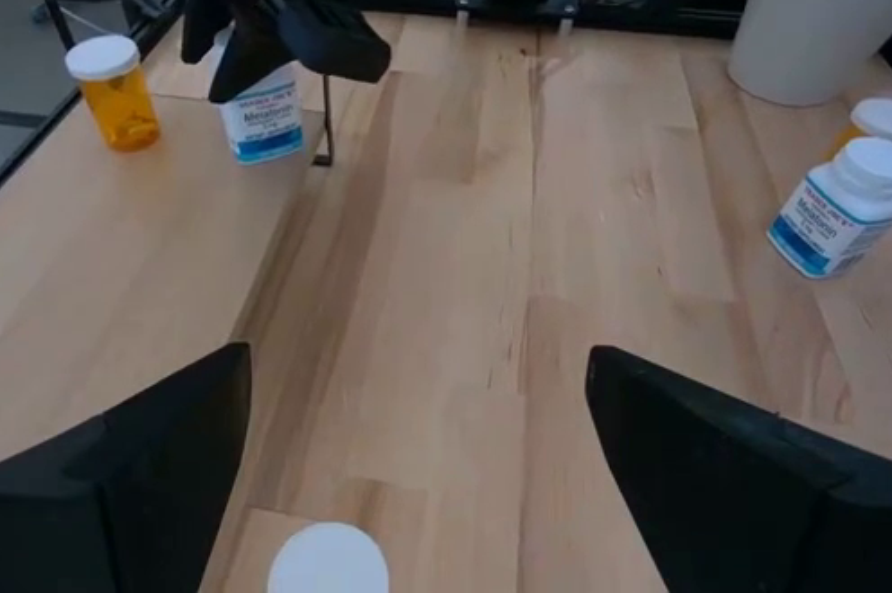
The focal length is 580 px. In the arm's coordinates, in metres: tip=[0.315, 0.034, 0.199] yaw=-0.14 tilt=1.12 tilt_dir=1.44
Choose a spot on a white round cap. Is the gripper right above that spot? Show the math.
White round cap: pixel (328, 563)
Spot straight below the gripper: below the picture
Offset right in the picture ≈ -0.033 m
Offset up in the picture ≈ 0.013 m
Picture right, in the arm's axes = (cos(yaw), sin(yaw)) = (cos(-0.14), sin(-0.14)) = (0.990, -0.140)
Picture up, in the arm's axes = (-sin(yaw), cos(yaw)) = (0.140, 0.990)
Move = offset right * picture right + offset up * picture up = -0.033 * (0.990, -0.140) + 0.013 * (0.140, 0.990) = (-0.031, 0.017) m
Target = tip + move = (0.315, 0.034) + (-0.031, 0.017) = (0.284, 0.051) m
Distance to move = sqrt((-0.031)^2 + 0.017^2) = 0.035 m
Lined up (within 0.02 m)? 0.035 >= 0.02, so no
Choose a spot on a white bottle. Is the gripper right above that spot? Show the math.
White bottle: pixel (844, 207)
Spot straight below the gripper: below the picture
Offset right in the picture ≈ 0.271 m
Offset up in the picture ≈ 0.212 m
Picture right, in the arm's axes = (cos(yaw), sin(yaw)) = (cos(-0.14), sin(-0.14)) = (0.990, -0.140)
Picture up, in the arm's axes = (-sin(yaw), cos(yaw)) = (0.140, 0.990)
Move = offset right * picture right + offset up * picture up = 0.271 * (0.990, -0.140) + 0.212 * (0.140, 0.990) = (0.298, 0.172) m
Target = tip + move = (0.315, 0.034) + (0.298, 0.172) = (0.613, 0.206) m
Distance to move = sqrt(0.298^2 + 0.172^2) = 0.344 m
Lined up (within 0.02 m)? 0.344 >= 0.02, so no
